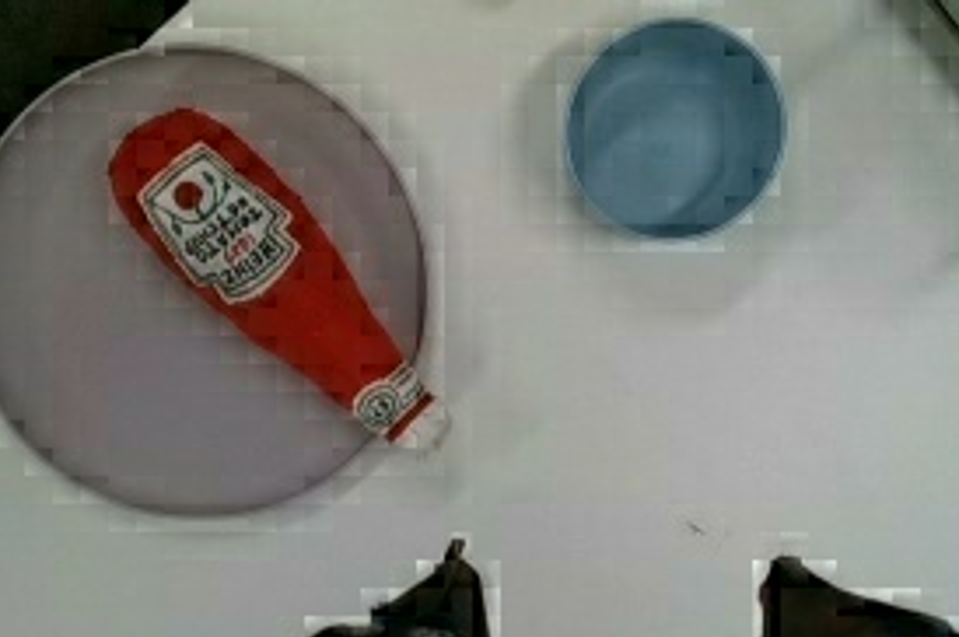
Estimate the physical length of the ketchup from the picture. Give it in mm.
about 221 millimeters
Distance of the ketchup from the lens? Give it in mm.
about 537 millimeters
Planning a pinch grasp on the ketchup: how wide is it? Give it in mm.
about 64 millimeters
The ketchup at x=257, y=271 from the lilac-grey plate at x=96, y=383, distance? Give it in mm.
about 113 millimeters
